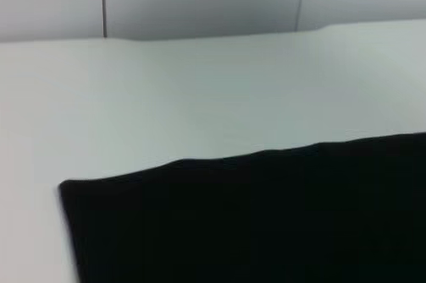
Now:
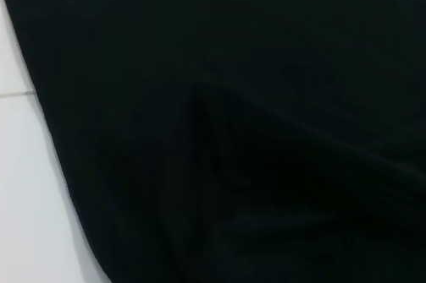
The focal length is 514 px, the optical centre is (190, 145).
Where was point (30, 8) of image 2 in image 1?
[93, 258]
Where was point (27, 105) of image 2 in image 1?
out of view
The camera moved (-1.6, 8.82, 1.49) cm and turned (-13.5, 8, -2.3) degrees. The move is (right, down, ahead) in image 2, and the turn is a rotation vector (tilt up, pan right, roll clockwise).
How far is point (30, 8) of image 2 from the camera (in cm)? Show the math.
Match in image 1: (93, 258)
Lens distortion: small
Corrected for the turn = (93, 258) rotated by (13.5, -8, 2.3) degrees = (17, 131)
Parallax in y = 131 − 8 = 123 px
Pixels from centre = 131 − 145 = -14 px
Depth = (focal length × move down − pixels from centre × move ahead) ÷ parallax = (514 × 8.82 − (-14) × 1.49) ÷ 123 = (4533.48 − (-20.86)) ÷ 123 = 4554.34 ÷ 123 = 37.0 cm
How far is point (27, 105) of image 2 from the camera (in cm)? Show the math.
Match in image 1: out of view, so can't triangulate
Estimated depth ≈ 31.3 cm
